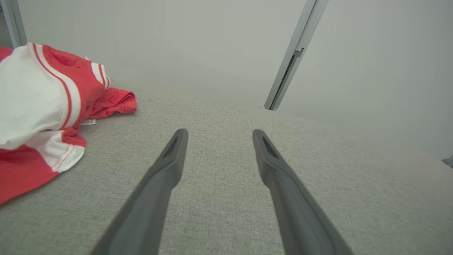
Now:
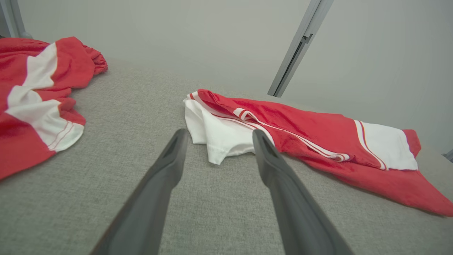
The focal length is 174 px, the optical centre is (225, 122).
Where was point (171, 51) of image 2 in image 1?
[169, 69]
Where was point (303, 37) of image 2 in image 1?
[295, 50]
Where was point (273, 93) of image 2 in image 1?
[270, 105]
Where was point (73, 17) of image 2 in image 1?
[76, 41]
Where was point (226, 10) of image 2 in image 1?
[220, 30]
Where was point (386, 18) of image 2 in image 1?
[374, 29]
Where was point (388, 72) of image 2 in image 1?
[381, 80]
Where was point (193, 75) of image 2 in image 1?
[191, 91]
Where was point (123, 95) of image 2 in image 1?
[122, 116]
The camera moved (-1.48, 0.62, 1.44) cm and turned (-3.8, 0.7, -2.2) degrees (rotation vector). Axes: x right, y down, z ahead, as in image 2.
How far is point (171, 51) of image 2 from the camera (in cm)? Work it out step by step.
In image 1: (169, 69)
Lens distortion: small
Without the rotation = (169, 69) rotated by (3.8, -0.7, 2.2) degrees = (168, 54)
Shift in x = 168 - 171 = -3 px, too small to triangulate
Depth by eye ≈ 65.2 cm
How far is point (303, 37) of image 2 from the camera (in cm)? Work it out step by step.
In image 1: (295, 50)
Lens distortion: small
Without the rotation = (295, 50) rotated by (3.8, -0.7, 2.2) degrees = (298, 39)
Shift in x = 298 - 303 = -5 px, too small to triangulate
Depth by eye ≈ 62.3 cm
